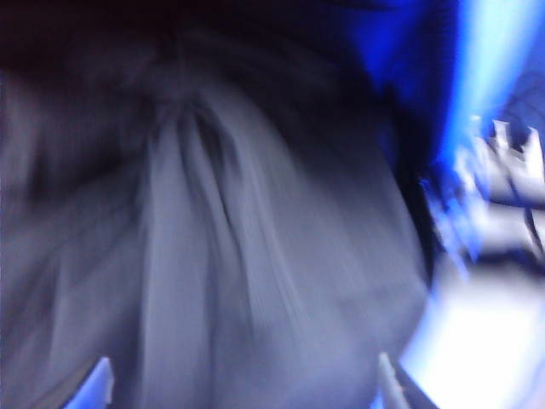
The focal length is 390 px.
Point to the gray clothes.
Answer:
(221, 256)

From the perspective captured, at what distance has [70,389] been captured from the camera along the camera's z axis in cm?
7.9
